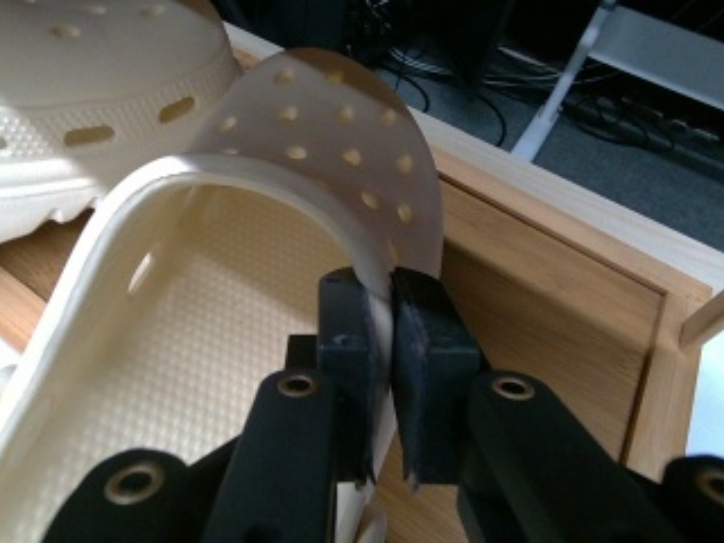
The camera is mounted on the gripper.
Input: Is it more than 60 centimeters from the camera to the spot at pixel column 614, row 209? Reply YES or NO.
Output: NO
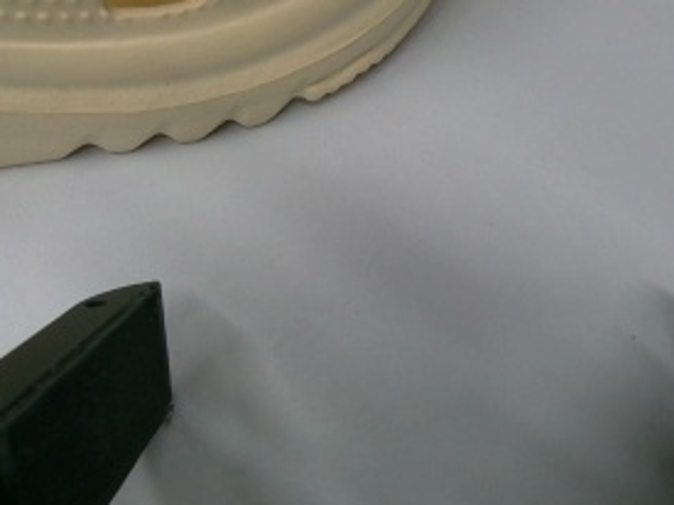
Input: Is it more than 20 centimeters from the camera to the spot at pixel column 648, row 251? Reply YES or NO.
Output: NO
